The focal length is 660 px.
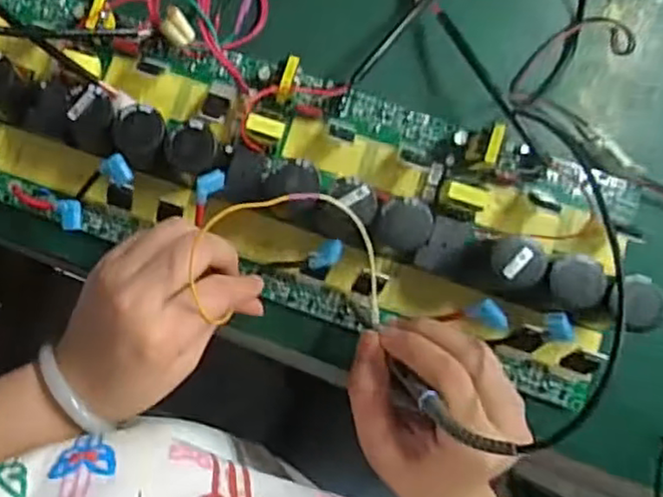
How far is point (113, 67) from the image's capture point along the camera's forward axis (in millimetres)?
394

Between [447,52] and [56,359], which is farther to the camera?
[447,52]

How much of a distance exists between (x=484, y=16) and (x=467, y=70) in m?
0.040

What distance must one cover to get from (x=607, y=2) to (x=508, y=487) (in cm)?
68.9

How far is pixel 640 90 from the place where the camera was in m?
0.443

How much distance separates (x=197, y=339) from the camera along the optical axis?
0.333 meters

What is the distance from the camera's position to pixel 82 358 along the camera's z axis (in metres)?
0.338

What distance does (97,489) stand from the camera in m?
0.285

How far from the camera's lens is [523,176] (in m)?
0.426

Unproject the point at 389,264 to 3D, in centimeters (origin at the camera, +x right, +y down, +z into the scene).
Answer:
(3.1, 0.8, 41.2)

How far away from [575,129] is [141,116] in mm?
257

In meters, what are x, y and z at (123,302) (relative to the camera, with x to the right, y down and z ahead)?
(-0.104, 0.027, 0.318)

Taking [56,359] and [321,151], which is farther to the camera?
[321,151]

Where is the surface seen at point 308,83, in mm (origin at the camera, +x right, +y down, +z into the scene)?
(-16, -104, 412)

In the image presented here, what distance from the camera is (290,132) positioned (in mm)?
412

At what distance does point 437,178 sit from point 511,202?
0.046m

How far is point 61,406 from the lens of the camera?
0.340 meters

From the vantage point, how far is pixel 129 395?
338 mm

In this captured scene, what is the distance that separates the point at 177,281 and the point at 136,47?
166 mm

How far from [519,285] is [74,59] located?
277 mm
